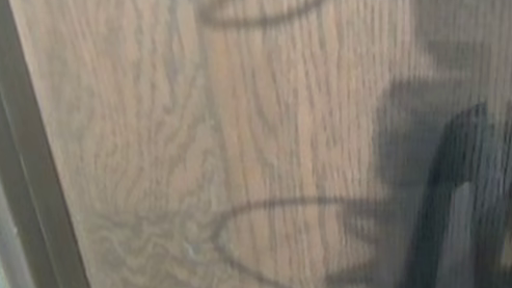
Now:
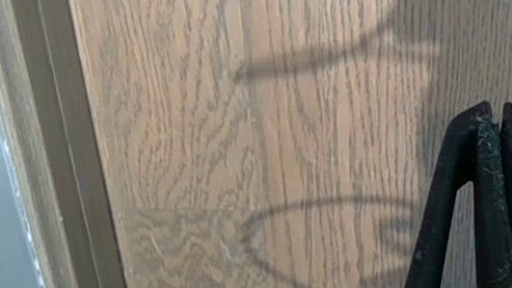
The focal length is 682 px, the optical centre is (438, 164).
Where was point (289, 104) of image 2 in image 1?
[248, 107]
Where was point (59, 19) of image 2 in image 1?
[1, 25]
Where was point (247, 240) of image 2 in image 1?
[211, 240]
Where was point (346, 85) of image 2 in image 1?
[306, 88]
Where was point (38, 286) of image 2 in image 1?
out of view
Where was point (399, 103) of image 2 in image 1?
[361, 104]
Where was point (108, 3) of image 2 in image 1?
[52, 6]
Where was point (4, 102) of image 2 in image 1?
out of view
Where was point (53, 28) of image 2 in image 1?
out of view
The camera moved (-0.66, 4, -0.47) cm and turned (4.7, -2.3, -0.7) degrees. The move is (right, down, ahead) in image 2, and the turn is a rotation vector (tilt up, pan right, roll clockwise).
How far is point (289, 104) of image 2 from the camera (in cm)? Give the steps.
Match in image 1: (248, 107)
Lens distortion: small
Corrected for the turn = (248, 107) rotated by (-4.7, 2.3, 0.7) degrees = (278, 161)
Shift in y = 161 − 104 = 57 px
Pixels from centre = 161 − 164 = -3 px
Depth = (focal length × move down − pixels from centre × move ahead) ÷ shift = (682 × 4 − (-3) × (-0.47)) ÷ 57 = (2728 − 1.41) ÷ 57 = 2726.59 ÷ 57 = 47.8 cm
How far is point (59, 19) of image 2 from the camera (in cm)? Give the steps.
Match in image 1: (1, 25)
Lens distortion: small
Corrected for the turn = (1, 25) rotated by (-4.7, 2.3, 0.7) degrees = (45, 80)
Shift in y = 80 − 19 = 61 px
Pixels from centre = 80 − 164 = -84 px
Depth = (focal length × move down − pixels from centre × move ahead) ÷ shift = (682 × 4 − (-84) × (-0.47)) ÷ 61 = (2728 − 39.48) ÷ 61 = 2688.52 ÷ 61 = 44.1 cm
